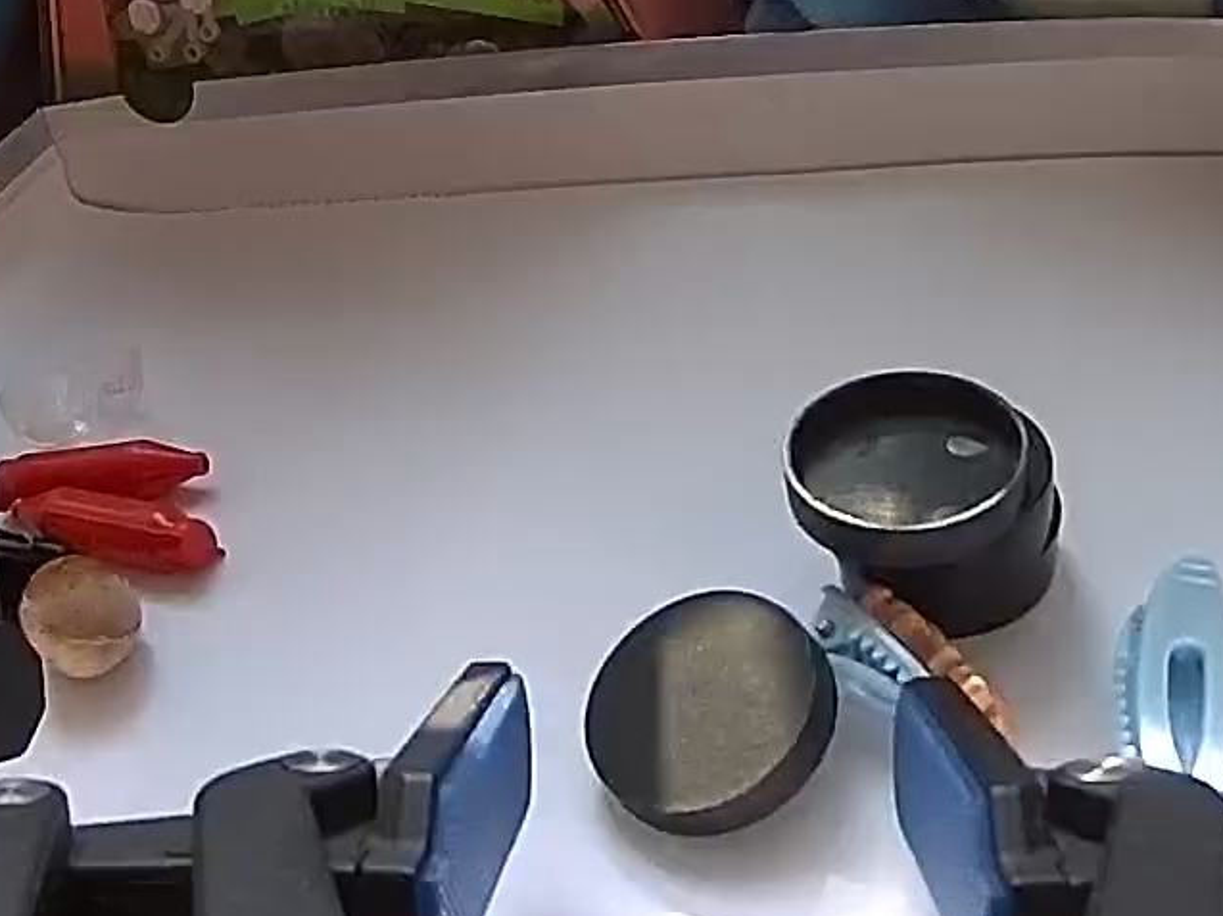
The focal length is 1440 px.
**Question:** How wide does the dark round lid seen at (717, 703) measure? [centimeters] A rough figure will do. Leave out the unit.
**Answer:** 3

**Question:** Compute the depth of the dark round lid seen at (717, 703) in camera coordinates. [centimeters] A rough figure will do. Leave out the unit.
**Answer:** 18

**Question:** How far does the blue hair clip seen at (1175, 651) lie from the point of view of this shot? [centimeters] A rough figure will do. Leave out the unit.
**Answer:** 18

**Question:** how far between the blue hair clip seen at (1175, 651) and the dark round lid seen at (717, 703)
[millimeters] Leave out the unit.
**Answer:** 61

